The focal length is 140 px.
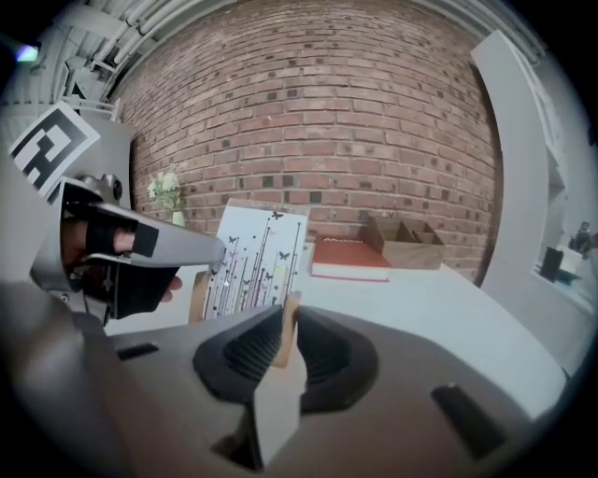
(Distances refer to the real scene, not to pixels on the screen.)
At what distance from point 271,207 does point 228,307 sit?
4.04 inches

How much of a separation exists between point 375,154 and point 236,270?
553 mm

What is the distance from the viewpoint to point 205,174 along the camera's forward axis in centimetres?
53.6

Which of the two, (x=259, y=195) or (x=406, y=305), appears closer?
(x=406, y=305)

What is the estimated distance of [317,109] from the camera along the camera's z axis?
1.302ft

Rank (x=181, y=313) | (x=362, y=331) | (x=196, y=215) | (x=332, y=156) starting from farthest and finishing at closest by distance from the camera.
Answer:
1. (x=196, y=215)
2. (x=332, y=156)
3. (x=181, y=313)
4. (x=362, y=331)

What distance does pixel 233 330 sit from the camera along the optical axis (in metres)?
0.07

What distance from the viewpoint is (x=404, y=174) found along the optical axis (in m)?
0.40

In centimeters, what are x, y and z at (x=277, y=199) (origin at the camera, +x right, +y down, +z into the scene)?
(-5.2, -15.1, 51.4)

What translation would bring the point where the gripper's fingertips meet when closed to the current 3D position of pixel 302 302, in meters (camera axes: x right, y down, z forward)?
(0.026, 0.052, 0.118)

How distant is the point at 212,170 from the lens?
52.6 cm

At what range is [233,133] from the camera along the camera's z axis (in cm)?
46.8

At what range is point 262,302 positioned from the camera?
0.373 ft

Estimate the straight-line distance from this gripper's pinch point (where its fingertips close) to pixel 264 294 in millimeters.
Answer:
19

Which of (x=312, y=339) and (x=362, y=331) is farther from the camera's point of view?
(x=312, y=339)

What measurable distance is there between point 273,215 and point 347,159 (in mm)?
446

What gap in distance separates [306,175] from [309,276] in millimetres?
356

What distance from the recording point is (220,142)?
1.596 ft

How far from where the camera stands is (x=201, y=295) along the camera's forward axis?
0.384ft

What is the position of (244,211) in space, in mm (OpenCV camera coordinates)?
(-47, -29, 138)

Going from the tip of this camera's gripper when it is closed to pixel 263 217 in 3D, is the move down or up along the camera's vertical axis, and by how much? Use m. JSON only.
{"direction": "up", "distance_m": 0.075}

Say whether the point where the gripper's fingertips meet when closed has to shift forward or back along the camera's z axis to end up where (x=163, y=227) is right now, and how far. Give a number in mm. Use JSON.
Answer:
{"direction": "back", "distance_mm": 35}

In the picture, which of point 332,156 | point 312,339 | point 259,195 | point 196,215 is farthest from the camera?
point 196,215

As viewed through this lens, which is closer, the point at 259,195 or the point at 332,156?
the point at 332,156

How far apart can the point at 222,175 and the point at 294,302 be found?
595mm

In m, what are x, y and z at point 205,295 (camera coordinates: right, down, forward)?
(-0.081, 0.053, 0.117)

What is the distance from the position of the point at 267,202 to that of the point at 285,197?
0.233 ft
